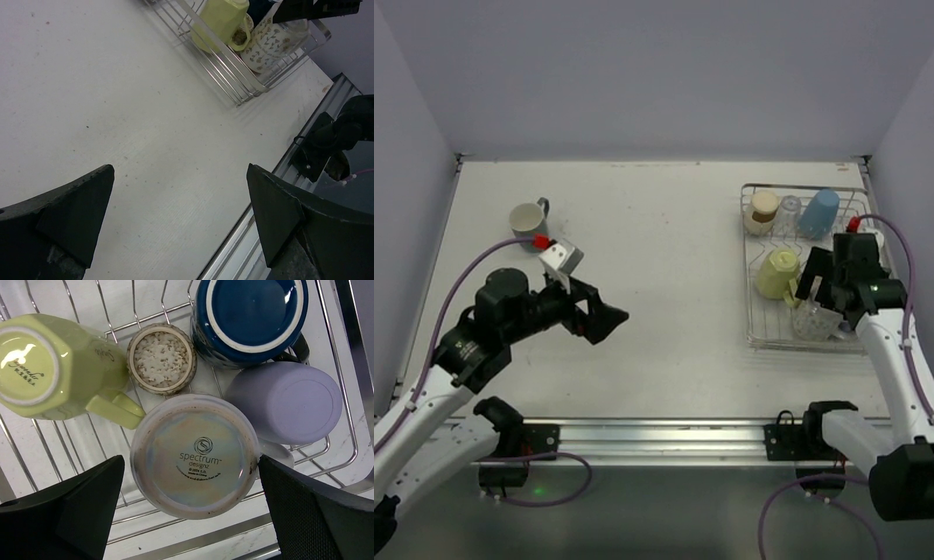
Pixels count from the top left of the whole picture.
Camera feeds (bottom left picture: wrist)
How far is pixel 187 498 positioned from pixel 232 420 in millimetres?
58

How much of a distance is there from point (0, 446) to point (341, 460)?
0.442 metres

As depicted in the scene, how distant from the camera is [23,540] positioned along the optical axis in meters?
0.062

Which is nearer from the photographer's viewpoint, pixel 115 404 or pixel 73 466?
pixel 115 404

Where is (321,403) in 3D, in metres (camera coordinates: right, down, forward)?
(0.086, -0.014, 0.152)

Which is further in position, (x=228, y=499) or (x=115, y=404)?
(x=115, y=404)

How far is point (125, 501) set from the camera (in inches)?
11.92

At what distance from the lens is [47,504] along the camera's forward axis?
69mm

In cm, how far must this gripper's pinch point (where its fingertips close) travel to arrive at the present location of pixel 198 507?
3.7

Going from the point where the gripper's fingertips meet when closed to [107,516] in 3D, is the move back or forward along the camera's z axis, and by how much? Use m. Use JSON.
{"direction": "back", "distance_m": 0.031}

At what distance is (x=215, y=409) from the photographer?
0.141 metres

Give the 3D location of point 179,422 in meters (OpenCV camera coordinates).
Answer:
(-0.007, -0.001, 0.142)

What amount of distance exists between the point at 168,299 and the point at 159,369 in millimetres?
106

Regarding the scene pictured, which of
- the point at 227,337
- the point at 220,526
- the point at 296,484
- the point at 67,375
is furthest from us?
the point at 220,526

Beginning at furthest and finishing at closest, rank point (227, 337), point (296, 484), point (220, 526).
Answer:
1. point (220, 526)
2. point (227, 337)
3. point (296, 484)

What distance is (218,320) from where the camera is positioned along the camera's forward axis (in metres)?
0.162

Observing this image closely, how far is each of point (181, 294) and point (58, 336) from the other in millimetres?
171

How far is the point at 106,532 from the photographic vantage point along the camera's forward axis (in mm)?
118

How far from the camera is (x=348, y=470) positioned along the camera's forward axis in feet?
0.993

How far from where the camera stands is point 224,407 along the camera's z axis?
0.469ft

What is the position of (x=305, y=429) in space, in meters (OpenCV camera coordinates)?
(0.077, 0.004, 0.155)

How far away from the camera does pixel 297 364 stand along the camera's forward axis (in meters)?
0.159

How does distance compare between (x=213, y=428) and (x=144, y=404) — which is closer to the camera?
(x=213, y=428)

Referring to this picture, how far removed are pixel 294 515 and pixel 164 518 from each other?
24.4cm

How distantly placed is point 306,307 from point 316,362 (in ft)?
0.434

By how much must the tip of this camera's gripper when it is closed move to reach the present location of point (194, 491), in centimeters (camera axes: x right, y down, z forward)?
(0.4, 2.6, 0.1)

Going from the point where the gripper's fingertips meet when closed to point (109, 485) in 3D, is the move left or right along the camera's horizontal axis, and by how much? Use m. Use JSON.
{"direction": "left", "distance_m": 0.042}
